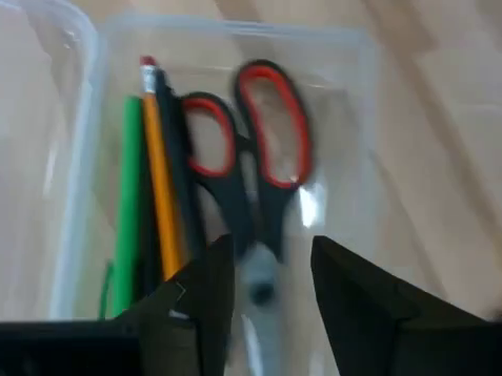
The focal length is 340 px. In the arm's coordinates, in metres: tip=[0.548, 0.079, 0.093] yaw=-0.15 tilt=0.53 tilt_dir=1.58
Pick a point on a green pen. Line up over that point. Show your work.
Green pen: at (127, 197)
Where the gripper would land: (275, 250)
Offset right in the image ~ -0.074 m
Offset up in the image ~ 0.026 m
Image right, in the arm's axes = (cos(yaw), sin(yaw)) = (cos(-0.15), sin(-0.15)) = (0.989, -0.149)
Image up, in the arm's axes = (-sin(yaw), cos(yaw)) = (0.149, 0.989)
Move = offset right * image right + offset up * image up = -0.074 * (0.989, -0.149) + 0.026 * (0.149, 0.989) = (-0.069, 0.037) m
Target = tip + move = (0.548, 0.079) + (-0.069, 0.037) = (0.479, 0.116) m
Distance to move = sqrt((-0.069)**2 + 0.037**2) = 0.078 m
Lined up before the move (within 0.02 m)? 0.078 >= 0.02, so no
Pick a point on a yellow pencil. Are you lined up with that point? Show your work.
Yellow pencil: at (159, 178)
Where the gripper would land: (275, 250)
Offset right in the image ~ -0.056 m
Offset up in the image ~ 0.035 m
Image right, in the arm's axes = (cos(yaw), sin(yaw)) = (cos(-0.15), sin(-0.15)) = (0.989, -0.149)
Image up, in the arm's axes = (-sin(yaw), cos(yaw)) = (0.149, 0.989)
Move = offset right * image right + offset up * image up = -0.056 * (0.989, -0.149) + 0.035 * (0.149, 0.989) = (-0.050, 0.043) m
Target = tip + move = (0.548, 0.079) + (-0.050, 0.043) = (0.498, 0.122) m
Distance to move = sqrt((-0.050)**2 + 0.043**2) = 0.066 m
Lined up (within 0.02 m)? 0.066 >= 0.02, so no
